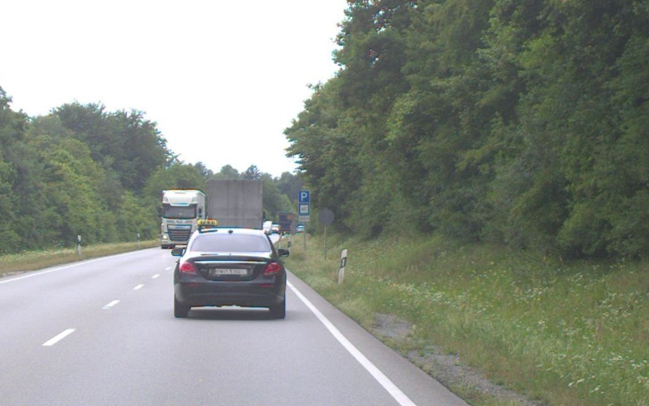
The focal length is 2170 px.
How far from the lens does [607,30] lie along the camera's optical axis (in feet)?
130

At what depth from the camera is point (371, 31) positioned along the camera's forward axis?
211 feet

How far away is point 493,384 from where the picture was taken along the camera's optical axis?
20.4m

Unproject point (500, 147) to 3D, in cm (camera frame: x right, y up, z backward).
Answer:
(413, 128, -5124)

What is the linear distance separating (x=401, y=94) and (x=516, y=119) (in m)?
23.4

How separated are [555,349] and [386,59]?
4519 centimetres

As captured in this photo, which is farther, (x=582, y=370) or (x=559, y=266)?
(x=559, y=266)

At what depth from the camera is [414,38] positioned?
64.5 m

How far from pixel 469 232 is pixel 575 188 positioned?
23613 millimetres

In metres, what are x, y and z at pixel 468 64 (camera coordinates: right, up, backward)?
(3.55, 3.40, -53.79)

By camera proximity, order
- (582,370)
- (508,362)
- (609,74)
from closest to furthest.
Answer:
(582,370) → (508,362) → (609,74)

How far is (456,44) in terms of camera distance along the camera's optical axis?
2349 inches

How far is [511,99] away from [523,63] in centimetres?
421

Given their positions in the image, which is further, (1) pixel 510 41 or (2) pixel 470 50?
(2) pixel 470 50

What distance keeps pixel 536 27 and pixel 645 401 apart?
31.1m

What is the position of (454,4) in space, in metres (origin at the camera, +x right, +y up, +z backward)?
(3.55, 5.38, -59.39)

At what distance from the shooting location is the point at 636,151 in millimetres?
37062

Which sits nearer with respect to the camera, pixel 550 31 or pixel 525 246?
pixel 550 31

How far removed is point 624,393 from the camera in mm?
18355

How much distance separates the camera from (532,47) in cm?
4348

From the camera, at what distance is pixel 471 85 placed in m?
52.5

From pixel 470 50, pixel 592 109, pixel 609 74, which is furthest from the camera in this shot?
pixel 470 50

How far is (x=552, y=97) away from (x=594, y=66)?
5.61m
